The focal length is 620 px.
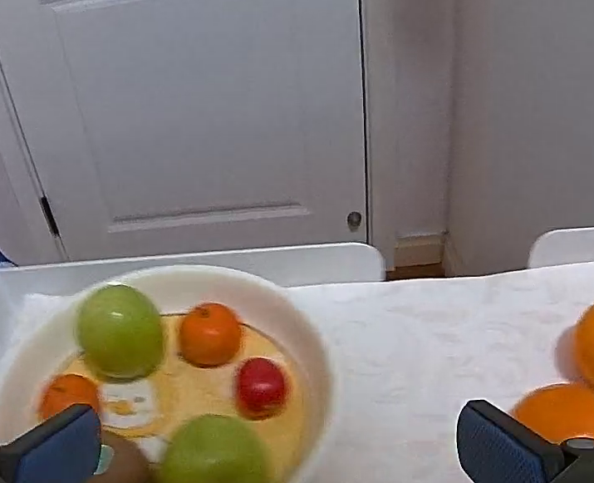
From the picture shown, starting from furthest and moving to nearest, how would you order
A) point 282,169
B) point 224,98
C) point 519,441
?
point 282,169 → point 224,98 → point 519,441

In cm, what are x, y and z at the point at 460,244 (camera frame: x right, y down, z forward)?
(36.9, 0.6, 137.1)

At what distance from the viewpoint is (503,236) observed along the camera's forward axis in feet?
3.462

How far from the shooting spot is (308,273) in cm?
41.3

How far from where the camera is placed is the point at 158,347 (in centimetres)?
35.7

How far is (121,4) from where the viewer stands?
1131 millimetres

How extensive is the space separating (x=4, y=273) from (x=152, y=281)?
0.379 ft

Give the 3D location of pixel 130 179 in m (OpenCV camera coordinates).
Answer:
(-0.378, -0.144, 1.381)

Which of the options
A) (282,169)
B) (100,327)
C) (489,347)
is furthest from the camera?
(282,169)

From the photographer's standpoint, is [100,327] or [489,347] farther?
[489,347]

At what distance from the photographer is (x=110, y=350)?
0.342m

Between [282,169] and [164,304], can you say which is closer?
[164,304]

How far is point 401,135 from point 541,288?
971 millimetres

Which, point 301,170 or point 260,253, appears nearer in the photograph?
point 260,253

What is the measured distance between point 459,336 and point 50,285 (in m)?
0.281

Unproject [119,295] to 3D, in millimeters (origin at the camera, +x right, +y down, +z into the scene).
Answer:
(-103, 31, 350)

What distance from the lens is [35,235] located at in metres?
1.445

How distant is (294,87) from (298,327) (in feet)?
3.182

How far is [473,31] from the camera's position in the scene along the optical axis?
107.1 centimetres

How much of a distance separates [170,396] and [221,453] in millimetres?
94

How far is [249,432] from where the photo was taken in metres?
0.285

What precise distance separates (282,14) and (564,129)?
0.636m

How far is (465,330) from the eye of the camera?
0.383 metres
